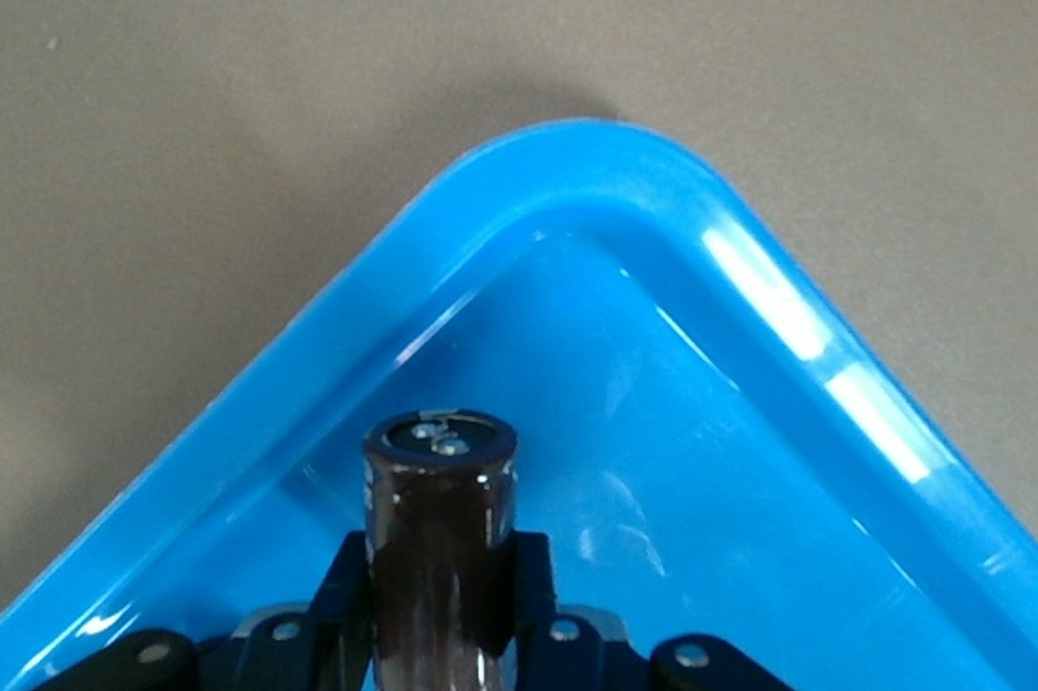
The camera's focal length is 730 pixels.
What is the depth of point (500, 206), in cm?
12.6
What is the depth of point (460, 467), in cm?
13.0
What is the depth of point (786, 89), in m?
0.151
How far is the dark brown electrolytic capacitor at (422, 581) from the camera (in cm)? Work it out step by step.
Real size: about 2.7 cm
Endpoints: (370, 581), (511, 581)
Size in pixels = 511 - 370 = 141 px
Depth = focal length * real size / size in pixels = 730 * 2.7 / 141 = 14.0 cm
